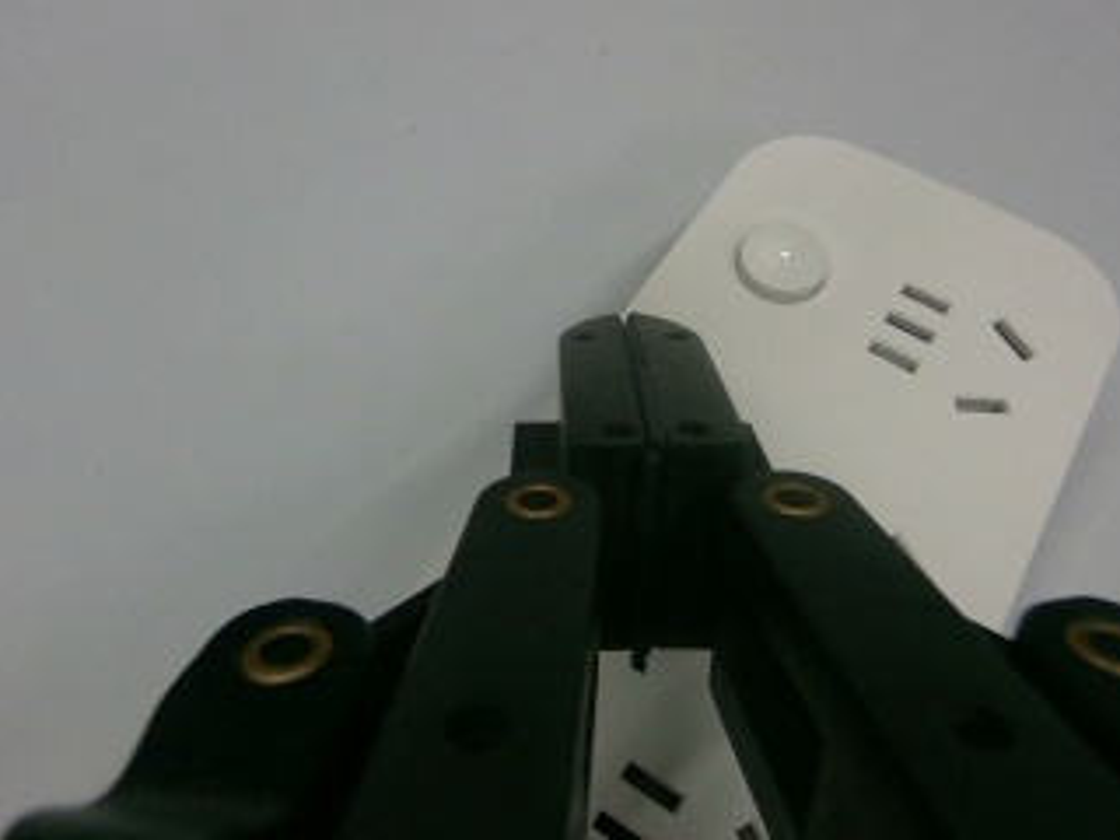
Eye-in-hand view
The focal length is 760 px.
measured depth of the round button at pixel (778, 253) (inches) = 5
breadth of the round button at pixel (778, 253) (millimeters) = 15
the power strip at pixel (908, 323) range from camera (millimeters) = 118
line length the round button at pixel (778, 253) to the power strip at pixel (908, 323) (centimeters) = 2
